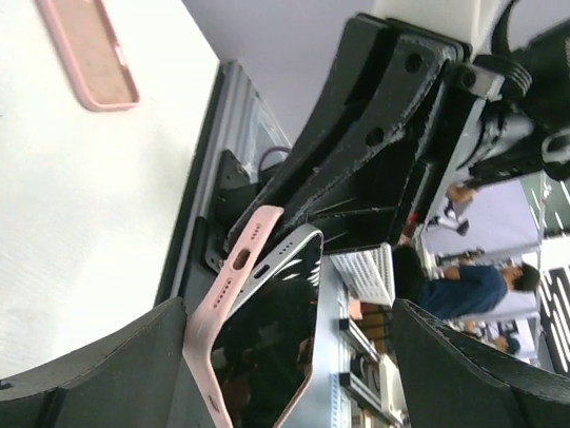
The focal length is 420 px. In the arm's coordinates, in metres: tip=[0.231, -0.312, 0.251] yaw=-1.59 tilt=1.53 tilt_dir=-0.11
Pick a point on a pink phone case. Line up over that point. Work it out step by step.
Pink phone case: pixel (79, 25)
Where the gripper would land: (239, 317)
Error right in the image ≈ -0.020 m
Error up in the image ≈ 0.332 m
Image right, in the arm's axes = (cos(yaw), sin(yaw)) = (cos(-1.59), sin(-1.59)) = (-0.019, -1.000)
Image up, in the arm's axes = (-sin(yaw), cos(yaw)) = (1.000, -0.019)
Move = error right × image right + error up × image up = -0.020 × (-0.019, -1.000) + 0.332 × (1.000, -0.019) = (0.332, 0.014) m
Target = tip + move = (0.231, -0.312) + (0.332, 0.014) = (0.563, -0.298) m
Length of the move = √(0.332² + 0.014²) = 0.332 m
Lined up before the move (within 0.02 m)? 0.332 ≥ 0.02, so no
